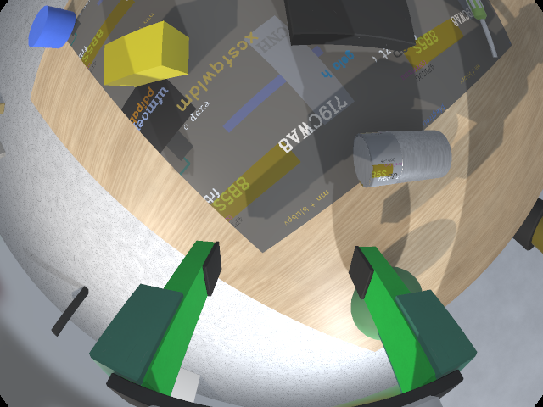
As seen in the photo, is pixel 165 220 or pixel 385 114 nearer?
pixel 385 114

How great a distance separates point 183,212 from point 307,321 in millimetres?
179

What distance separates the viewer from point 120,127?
126mm

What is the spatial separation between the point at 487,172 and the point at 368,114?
0.503 feet

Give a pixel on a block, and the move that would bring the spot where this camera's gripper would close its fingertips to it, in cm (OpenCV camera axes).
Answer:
(146,56), offset (-7.7, -11.5, -5.6)

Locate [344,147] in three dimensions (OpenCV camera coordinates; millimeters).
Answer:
(48, -37, 128)

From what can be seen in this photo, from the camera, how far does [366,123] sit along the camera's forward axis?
0.393 ft

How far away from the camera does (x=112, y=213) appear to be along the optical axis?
2.992 ft

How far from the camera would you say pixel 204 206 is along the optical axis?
0.151 metres

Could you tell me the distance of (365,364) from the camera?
63.04 inches

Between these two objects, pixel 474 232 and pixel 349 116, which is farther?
pixel 474 232

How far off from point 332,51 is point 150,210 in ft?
0.597

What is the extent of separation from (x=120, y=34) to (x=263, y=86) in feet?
0.427

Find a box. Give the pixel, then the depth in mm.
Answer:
(350, 23), 76 mm

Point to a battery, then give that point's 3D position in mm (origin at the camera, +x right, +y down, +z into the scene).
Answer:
[400,157], at (71, -25, 96)

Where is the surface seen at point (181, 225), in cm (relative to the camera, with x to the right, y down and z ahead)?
(-7.5, 1.8, 16.0)

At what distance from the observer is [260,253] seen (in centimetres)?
16.7

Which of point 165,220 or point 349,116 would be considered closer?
point 349,116

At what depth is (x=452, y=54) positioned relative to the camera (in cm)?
8.6

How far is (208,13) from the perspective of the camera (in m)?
0.091
